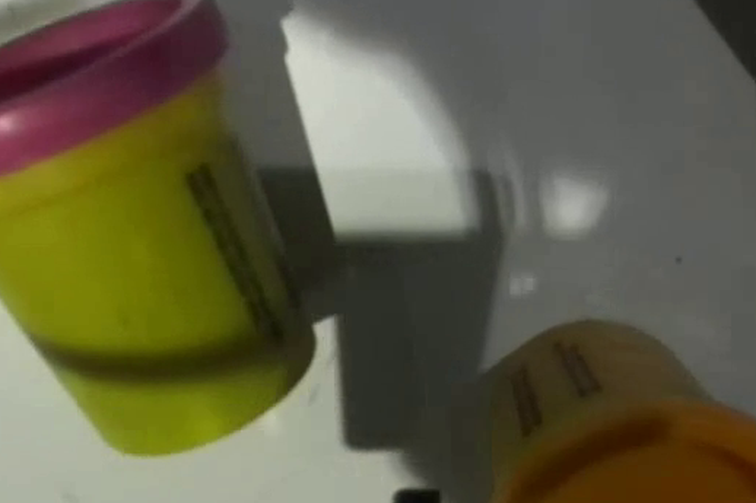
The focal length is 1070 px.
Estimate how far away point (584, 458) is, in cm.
14.7
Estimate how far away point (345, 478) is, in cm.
20.3
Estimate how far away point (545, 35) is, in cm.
17.2
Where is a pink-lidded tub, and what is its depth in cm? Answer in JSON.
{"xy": [123, 264], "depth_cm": 14.0}
